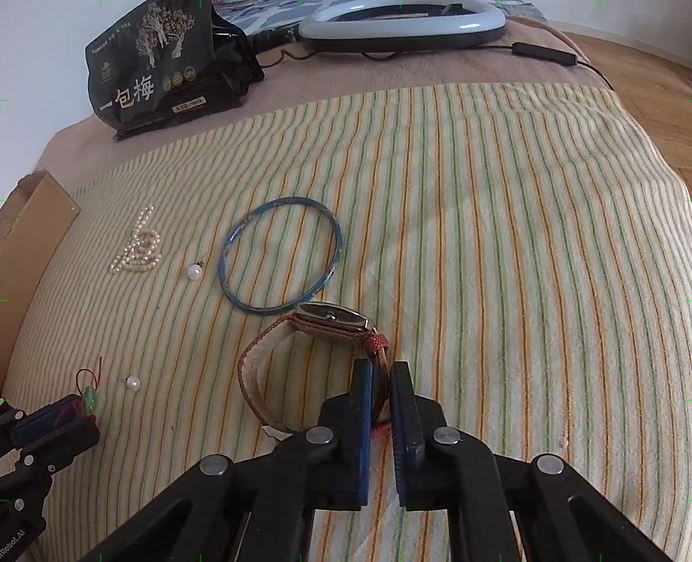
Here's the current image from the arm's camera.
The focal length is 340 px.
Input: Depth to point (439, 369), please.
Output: 5.2 in.
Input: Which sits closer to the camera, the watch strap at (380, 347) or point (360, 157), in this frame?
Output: The watch strap at (380, 347).
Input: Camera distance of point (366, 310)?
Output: 6.0 in.
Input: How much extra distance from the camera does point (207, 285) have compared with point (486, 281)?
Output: 1.4 in.
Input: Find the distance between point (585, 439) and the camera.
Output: 3.9 in.
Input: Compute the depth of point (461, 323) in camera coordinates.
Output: 5.4 in.
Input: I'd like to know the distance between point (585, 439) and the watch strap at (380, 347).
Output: 3.7 in.
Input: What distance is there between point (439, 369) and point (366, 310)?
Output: 1.7 in.
